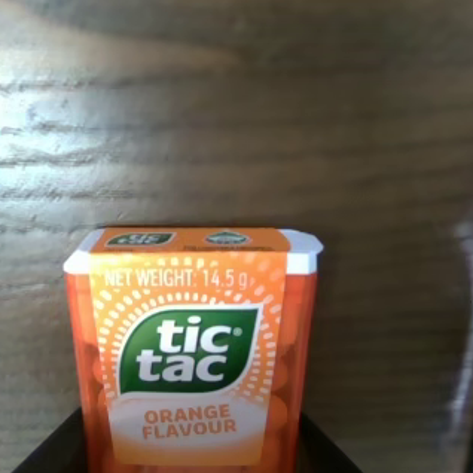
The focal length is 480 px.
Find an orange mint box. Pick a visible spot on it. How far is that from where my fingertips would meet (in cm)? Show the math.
Where the fingertips would meet: pixel (182, 441), depth ≈ 9.6 cm
Orange mint box: pixel (194, 296), depth ≈ 7.1 cm
Ahead = object depth − fingertip depth = 7.1 − 9.6 = -2.5 cm
Right of the fingertips ≈ 0.2 cm
Down from the fingertips ≈ -3.1 cm
Total distance = √(ahead² + right² + down²) = √((-2.5)² + 0.2² + (-3.1)²) = 4.0 cm
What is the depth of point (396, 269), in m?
0.092
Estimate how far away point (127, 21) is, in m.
0.077
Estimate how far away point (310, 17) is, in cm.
7.8
